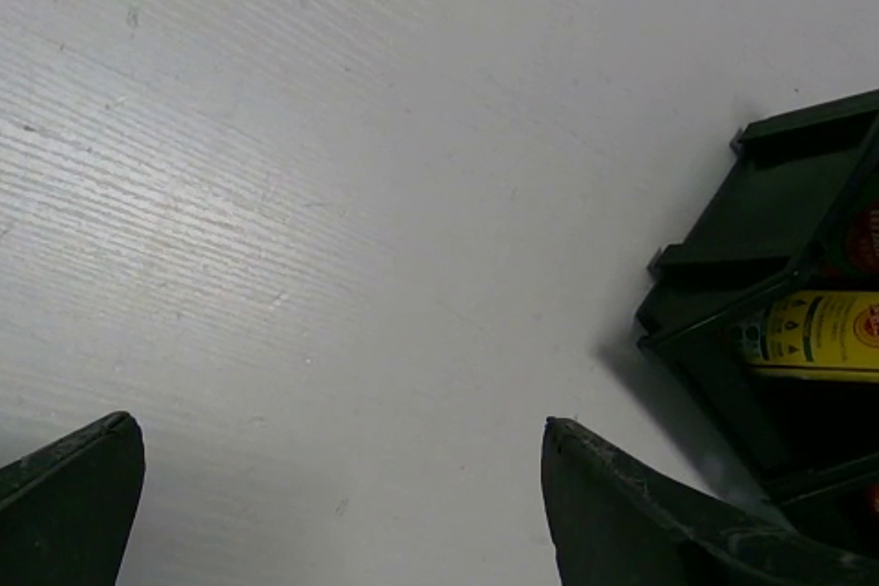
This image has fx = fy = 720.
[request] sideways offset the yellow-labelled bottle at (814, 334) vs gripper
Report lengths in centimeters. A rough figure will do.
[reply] It's 20 cm to the right.
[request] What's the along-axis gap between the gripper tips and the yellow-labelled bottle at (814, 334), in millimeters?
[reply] The yellow-labelled bottle at (814, 334): 118 mm.
